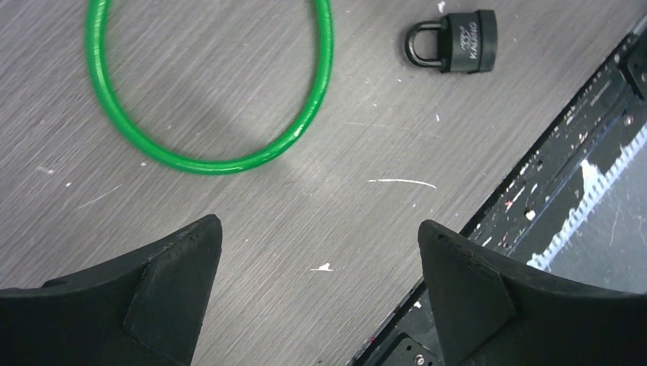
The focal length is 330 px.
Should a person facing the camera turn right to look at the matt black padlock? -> no
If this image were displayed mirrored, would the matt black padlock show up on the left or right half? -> left
